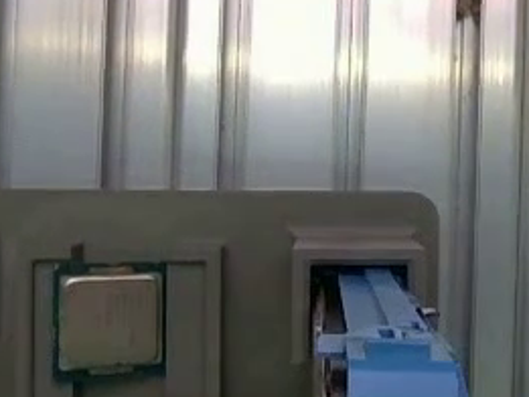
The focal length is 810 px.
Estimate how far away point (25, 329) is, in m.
0.26
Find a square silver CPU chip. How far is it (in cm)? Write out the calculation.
Position in the image: (106, 306)
Endpoints: (55, 323), (161, 323)
Size in pixels = 161 − 55 = 106 px
Physical size ≈ 3.3 cm
Depth = focal length × physical size / size in pixels = 810 × 3.3 / 106 = 25.2 cm
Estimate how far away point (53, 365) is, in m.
0.26
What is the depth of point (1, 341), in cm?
26.3
